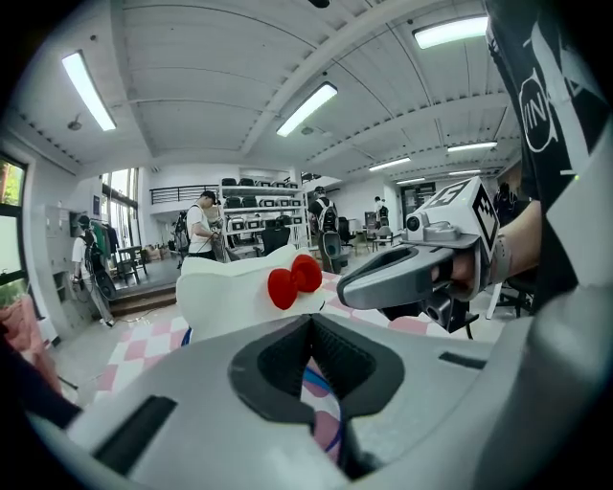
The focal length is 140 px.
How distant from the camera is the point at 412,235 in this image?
0.499 ft

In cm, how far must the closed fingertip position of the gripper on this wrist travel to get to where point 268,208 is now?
316.7

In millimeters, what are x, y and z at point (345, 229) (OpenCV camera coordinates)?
(1308, -511, 4905)

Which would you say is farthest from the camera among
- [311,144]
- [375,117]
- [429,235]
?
[311,144]

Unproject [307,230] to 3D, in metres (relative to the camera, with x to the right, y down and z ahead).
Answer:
(0.010, -0.384, 4.012)

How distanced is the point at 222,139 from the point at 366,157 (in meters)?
3.91

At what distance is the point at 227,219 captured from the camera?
2694mm

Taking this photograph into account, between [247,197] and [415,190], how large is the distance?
659.3 cm

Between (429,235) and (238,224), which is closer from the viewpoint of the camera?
(429,235)

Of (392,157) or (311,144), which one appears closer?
(311,144)

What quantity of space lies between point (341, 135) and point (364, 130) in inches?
20.29

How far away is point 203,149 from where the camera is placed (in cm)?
244.8

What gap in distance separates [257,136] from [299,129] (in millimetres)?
860

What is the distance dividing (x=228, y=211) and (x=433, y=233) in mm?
2972

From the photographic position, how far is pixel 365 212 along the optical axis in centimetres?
558.1

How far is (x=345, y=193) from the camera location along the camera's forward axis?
229.73 inches

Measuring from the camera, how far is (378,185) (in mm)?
5159

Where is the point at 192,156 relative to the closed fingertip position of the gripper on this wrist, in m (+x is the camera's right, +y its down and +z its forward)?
(-2.497, -1.944, 2.226)

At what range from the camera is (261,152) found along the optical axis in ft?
10.54

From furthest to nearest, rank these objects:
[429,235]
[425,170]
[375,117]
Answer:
[425,170] > [375,117] > [429,235]

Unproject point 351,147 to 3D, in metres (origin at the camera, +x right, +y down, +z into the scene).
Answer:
(1.068, -2.368, 3.095)

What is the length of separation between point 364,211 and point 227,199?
4.96m

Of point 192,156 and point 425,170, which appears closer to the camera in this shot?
point 192,156

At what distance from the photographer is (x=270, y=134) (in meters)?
2.51

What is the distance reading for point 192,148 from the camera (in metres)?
2.29

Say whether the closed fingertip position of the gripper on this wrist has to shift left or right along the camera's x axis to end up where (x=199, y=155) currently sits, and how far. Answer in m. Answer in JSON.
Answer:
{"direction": "left", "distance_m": 2.367}
